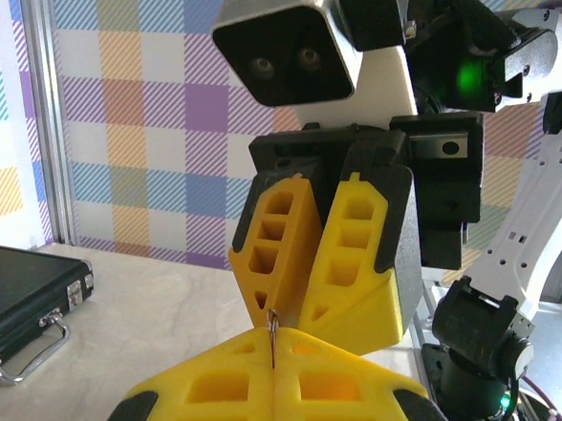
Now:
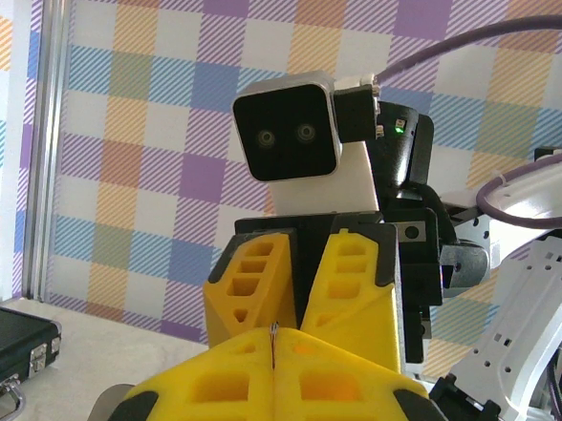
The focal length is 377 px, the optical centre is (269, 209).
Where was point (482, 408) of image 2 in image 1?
[498, 305]
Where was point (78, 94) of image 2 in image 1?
[68, 32]
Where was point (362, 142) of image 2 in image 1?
moved
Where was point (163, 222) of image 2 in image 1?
[175, 158]
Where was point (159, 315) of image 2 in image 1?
[183, 248]
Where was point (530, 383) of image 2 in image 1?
[544, 277]
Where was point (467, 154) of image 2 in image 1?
hidden
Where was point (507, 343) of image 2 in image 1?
[521, 240]
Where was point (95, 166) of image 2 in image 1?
[98, 108]
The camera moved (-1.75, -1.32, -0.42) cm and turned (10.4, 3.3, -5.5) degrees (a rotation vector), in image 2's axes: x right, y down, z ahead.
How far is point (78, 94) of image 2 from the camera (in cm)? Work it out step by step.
Same point in image 1: (68, 32)
Lens distortion: small
With the camera's turn undone = (68, 32) rotated by (-10.4, -3.3, 5.5) degrees = (69, 87)
Disparity in x = 69 − 78 = -9 px, too small to triangulate
Estimated depth ≈ 75.9 cm
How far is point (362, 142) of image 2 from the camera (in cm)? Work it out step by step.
Same point in image 1: it moved, so can't triangulate
Estimated depth ≈ 16.3 cm
